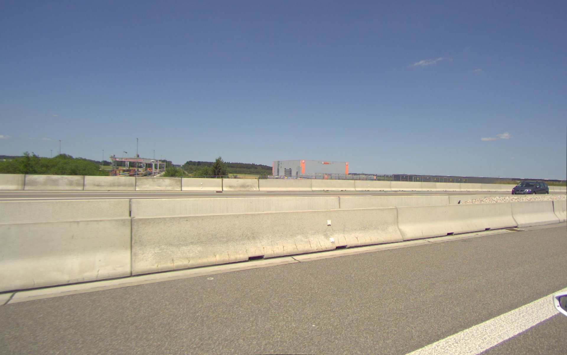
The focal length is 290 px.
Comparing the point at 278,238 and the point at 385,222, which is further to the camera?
the point at 385,222

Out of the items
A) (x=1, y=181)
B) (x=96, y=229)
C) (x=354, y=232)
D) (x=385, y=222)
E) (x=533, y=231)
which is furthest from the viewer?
(x=1, y=181)

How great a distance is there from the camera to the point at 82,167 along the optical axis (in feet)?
208

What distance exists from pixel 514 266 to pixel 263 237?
4.58m

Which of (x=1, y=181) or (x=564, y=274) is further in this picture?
(x=1, y=181)

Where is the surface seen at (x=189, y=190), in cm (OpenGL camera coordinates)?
(-822, -86, -2475)

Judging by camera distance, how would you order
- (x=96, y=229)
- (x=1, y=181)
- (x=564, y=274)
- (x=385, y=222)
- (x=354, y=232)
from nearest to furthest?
(x=96, y=229) → (x=564, y=274) → (x=354, y=232) → (x=385, y=222) → (x=1, y=181)

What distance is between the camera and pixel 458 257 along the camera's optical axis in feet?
18.9

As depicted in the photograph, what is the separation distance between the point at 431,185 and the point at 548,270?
39.2 metres

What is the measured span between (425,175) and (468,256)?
52.4 meters

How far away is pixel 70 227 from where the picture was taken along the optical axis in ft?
13.2

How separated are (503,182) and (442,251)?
57265mm

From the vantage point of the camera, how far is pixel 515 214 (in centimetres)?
1061

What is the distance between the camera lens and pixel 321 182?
31496mm

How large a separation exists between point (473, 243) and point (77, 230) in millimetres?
8074

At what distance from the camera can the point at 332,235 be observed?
20.6ft

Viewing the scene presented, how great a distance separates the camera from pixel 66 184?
71.0 ft

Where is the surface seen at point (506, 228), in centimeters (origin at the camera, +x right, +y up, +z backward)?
(724, -153, -952)

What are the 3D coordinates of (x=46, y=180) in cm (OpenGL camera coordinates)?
(-1746, -7, -2120)

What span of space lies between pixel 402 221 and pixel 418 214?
75 cm

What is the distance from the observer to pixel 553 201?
1242 centimetres

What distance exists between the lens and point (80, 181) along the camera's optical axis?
22.1 metres

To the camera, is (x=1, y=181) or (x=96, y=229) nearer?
(x=96, y=229)
